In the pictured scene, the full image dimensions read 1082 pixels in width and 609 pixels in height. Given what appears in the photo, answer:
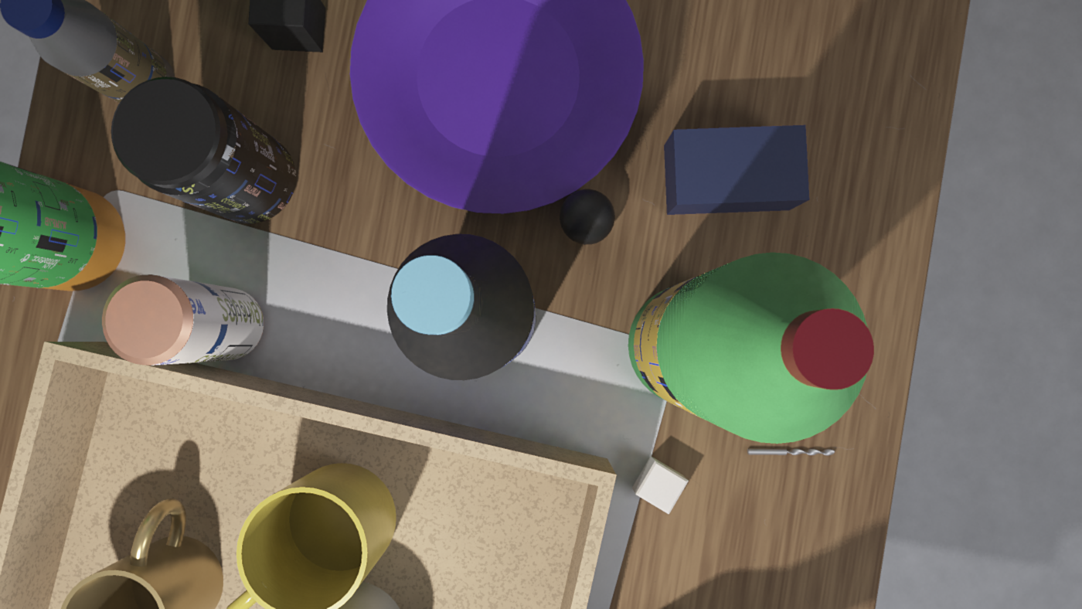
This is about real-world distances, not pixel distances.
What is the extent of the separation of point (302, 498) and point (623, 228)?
0.306 m

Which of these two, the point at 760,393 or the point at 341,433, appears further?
the point at 341,433

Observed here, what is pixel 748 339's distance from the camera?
34.8cm

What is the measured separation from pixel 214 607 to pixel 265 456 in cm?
11.3

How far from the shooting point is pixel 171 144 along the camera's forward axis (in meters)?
0.480

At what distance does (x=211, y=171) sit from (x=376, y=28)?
0.188m

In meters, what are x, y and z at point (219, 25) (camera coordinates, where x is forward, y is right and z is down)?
(0.633, -0.241, -0.209)

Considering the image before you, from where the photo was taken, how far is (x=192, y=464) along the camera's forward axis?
0.615 m

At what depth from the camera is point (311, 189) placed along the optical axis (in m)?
0.628

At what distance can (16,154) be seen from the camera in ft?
5.168

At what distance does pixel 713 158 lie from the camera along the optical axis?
581 millimetres

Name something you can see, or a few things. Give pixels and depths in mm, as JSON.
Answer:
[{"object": "plate", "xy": [496, 95], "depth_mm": 626}]

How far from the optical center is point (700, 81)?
63.1 centimetres

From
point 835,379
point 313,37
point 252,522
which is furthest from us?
point 313,37

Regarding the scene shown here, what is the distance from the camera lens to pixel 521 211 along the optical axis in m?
0.627

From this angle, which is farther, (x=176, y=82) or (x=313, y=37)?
(x=313, y=37)

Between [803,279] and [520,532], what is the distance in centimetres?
33.1

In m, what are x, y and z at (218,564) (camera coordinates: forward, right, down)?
(0.609, -0.233, 0.188)
